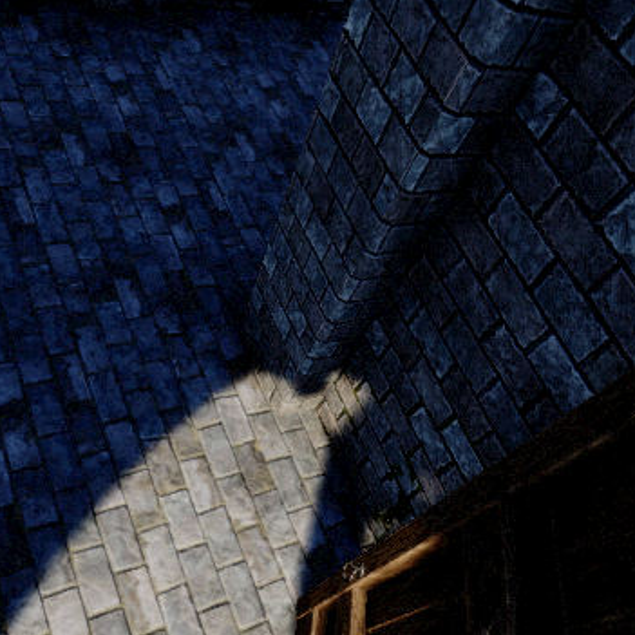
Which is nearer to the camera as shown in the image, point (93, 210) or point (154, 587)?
point (154, 587)

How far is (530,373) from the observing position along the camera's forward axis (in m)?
2.43

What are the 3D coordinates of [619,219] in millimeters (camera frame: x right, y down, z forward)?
(1030, -313, 2038)

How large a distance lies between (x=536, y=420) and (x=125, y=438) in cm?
250

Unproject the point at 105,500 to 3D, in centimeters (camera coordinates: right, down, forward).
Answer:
(-127, 111, 336)

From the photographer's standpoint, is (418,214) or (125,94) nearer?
(418,214)

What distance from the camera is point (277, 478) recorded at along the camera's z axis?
3.79 meters

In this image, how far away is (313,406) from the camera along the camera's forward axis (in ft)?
13.7

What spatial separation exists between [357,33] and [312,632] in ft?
9.47

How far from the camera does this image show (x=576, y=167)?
217cm

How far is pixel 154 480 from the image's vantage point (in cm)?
353

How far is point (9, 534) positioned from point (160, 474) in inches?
34.8

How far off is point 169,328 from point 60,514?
152 cm

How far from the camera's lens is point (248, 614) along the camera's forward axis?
3.20 metres

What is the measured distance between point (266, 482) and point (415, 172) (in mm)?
2225

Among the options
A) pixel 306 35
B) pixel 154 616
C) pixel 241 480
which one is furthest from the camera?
pixel 306 35

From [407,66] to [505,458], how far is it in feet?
5.18

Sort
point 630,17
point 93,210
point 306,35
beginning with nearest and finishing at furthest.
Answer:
point 630,17 → point 93,210 → point 306,35

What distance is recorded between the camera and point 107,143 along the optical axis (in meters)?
5.17

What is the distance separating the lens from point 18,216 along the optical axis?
4.43 metres

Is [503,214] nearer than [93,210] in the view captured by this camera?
Yes

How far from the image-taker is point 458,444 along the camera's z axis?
113 inches

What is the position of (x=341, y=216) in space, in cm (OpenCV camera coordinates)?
(12, -47, 299)
